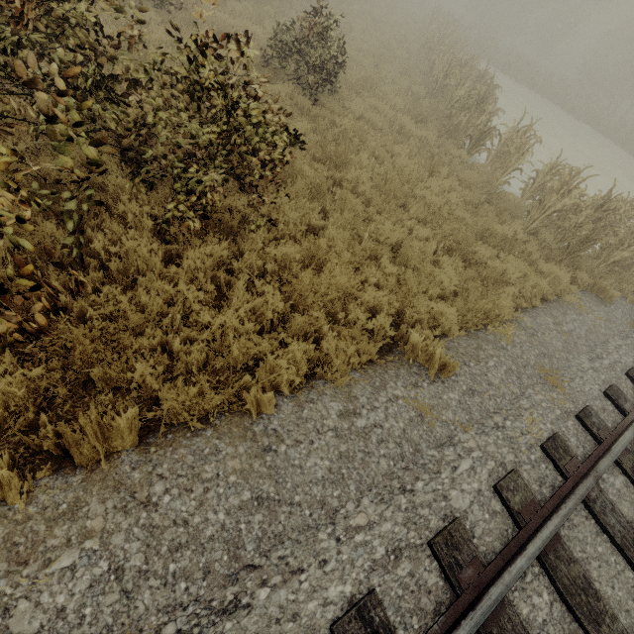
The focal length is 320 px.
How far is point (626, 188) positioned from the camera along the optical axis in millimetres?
21250

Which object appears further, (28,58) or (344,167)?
(344,167)

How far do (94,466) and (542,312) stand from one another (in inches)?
286

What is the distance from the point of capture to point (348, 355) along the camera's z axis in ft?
12.6

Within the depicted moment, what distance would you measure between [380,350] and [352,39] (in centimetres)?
1729

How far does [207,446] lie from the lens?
279cm

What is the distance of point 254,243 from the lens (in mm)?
4695

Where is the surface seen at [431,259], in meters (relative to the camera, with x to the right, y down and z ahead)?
(2.28, -1.15, 6.30)

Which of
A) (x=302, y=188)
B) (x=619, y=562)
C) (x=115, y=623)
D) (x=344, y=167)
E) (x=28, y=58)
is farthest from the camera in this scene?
(x=344, y=167)

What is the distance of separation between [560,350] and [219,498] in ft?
19.1

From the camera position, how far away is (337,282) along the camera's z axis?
439 cm

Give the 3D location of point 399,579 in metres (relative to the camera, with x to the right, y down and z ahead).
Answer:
(0.65, 2.07, 2.50)

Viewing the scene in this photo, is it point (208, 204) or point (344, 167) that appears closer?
point (208, 204)

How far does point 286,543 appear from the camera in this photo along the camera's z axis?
251 cm

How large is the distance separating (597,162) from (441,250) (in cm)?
2662

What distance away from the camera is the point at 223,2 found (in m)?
11.1

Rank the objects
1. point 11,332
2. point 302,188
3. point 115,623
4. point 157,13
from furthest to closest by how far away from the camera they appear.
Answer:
point 157,13
point 302,188
point 11,332
point 115,623

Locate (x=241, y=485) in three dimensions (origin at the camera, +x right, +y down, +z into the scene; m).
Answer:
(-0.63, 1.41, 2.64)

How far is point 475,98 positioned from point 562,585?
13315 millimetres

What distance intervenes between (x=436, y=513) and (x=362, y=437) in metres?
0.92

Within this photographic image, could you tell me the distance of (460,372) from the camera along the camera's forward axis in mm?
4309

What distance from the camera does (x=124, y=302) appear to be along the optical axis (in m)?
3.38

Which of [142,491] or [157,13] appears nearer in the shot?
[142,491]
